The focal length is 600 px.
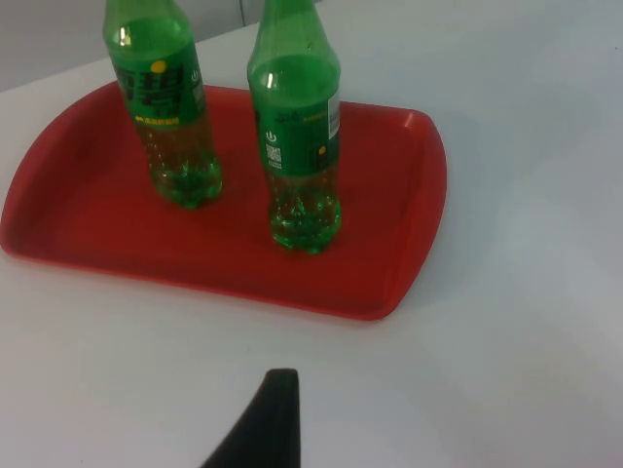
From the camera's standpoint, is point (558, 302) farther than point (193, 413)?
Yes

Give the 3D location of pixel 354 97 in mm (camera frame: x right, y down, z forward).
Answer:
(43, -160, 646)

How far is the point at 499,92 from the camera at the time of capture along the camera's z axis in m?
0.644

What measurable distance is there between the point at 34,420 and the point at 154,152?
0.225m

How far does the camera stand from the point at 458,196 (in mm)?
546

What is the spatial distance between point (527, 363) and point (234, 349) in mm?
215

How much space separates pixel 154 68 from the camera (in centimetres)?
43.0

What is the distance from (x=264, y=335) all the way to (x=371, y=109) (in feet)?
0.892

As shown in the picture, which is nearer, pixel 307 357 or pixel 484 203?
pixel 307 357

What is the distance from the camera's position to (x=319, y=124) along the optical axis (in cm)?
40.1

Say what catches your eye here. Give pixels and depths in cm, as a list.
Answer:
- tray (390, 214): 53.0 cm

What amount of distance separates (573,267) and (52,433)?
1.355ft

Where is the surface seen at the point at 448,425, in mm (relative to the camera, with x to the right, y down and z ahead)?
(90, 122, 408)

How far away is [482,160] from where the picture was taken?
57.6cm

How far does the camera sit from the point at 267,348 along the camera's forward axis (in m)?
0.450

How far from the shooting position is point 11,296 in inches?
19.21

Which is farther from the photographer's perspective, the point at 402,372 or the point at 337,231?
the point at 337,231

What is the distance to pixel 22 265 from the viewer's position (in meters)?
0.509
